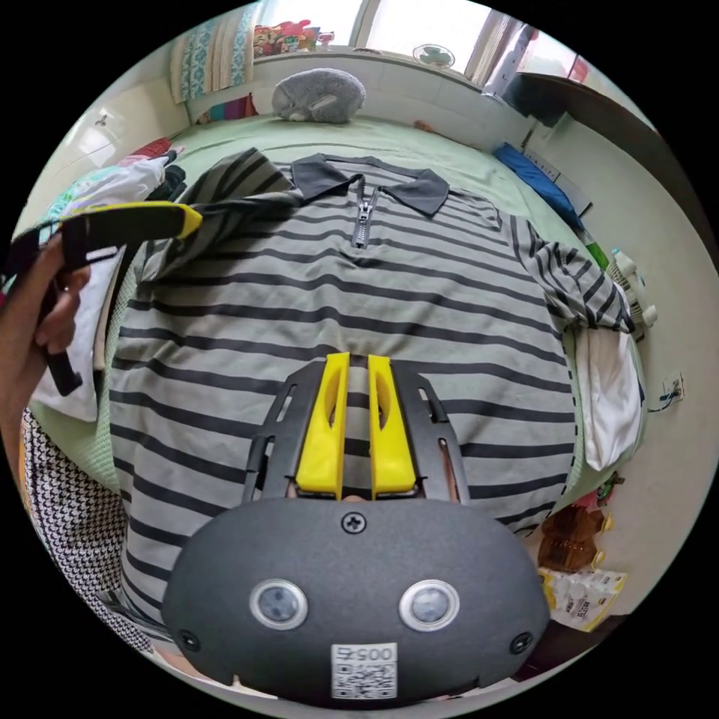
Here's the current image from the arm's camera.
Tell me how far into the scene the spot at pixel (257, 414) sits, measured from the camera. 14.4cm
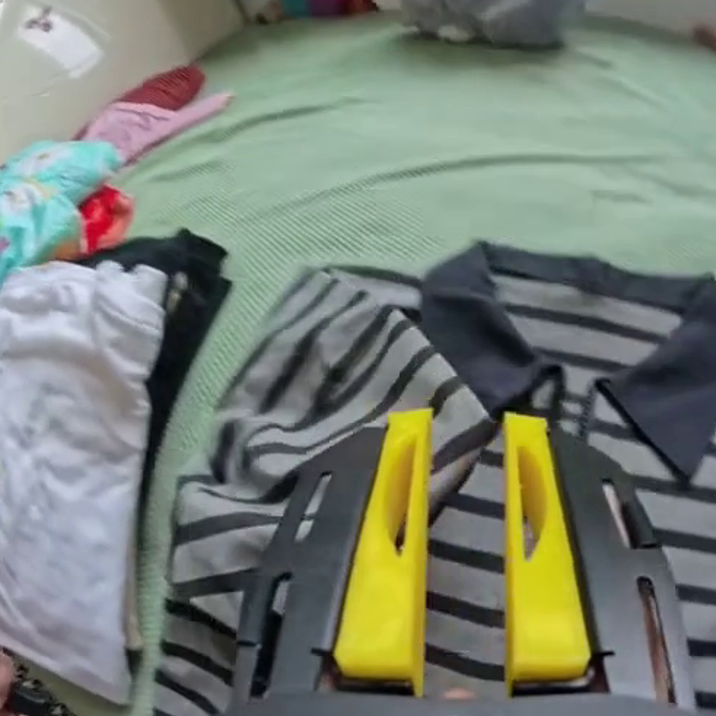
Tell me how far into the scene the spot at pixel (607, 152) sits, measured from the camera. 40.9cm
